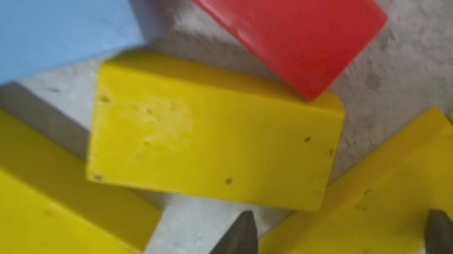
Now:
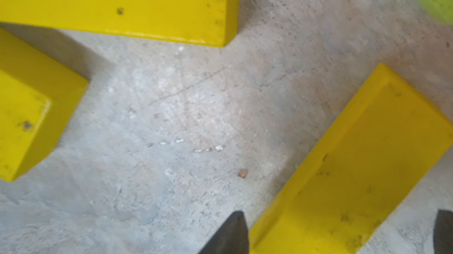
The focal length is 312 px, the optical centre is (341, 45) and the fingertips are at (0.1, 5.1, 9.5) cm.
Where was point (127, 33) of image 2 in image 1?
[231, 198]
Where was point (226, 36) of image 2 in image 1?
[321, 204]
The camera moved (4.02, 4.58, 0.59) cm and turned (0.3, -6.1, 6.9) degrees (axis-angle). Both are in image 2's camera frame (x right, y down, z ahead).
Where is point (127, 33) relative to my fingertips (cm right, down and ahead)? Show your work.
Match in image 1: (231, 198)
Lens distortion: small
Corrected for the turn = (231, 198) rotated by (-0.3, 6.1, -6.9) degrees = (285, 206)
Parallax in y = 206 - 33 = 173 px
Pixels from centre = 206 - 45 = 161 px
Depth = (focal length * move down - pixels from centre * move ahead) / parallax = (312 * 4.58 - 161 * 0.59) / 173 = (1428.96 - 94.99) / 173 = 1333.97 / 173 = 7.7 cm
Right of the camera = (x - centre x) * depth / focal length = (127 - 341) * 7.7 / 312 = -5.3 cm
Down from the camera = (y - centre y) * depth / focal length = (33 - 45) * 7.7 / 312 = -0.3 cm
From the fingertips = (right, down, depth) - fingertips = (-5.3, -0.3, 7.7) - (0.1, 5.1, 9.5) = (-5.4, -5.4, -1.8) cm
Would the fingertips close on that exact spot? no
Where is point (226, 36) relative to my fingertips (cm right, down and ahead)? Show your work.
Match in image 1: (321, 204)
Lens distortion: small
Corrected for the turn = (321, 204) rotated by (-0.3, 6.1, -6.9) degrees = (374, 206)
Parallax in y = 206 - 36 = 170 px
Pixels from centre = 206 - 45 = 161 px
Depth = (focal length * move down - pixels from centre * move ahead) / parallax = (312 * 4.58 - 161 * 0.59) / 170 = (1428.96 - 94.99) / 170 = 1333.97 / 170 = 7.8 cm
Right of the camera = (x - centre x) * depth / focal length = (226 - 341) * 7.8 / 312 = -2.9 cm
Down from the camera = (y - centre y) * depth / focal length = (36 - 45) * 7.8 / 312 = -0.2 cm
From the fingertips = (right, down, depth) - fingertips = (-2.9, -0.2, 7.8) - (0.1, 5.1, 9.5) = (-3.0, -5.3, -1.7) cm
Would the fingertips close on that exact spot? no
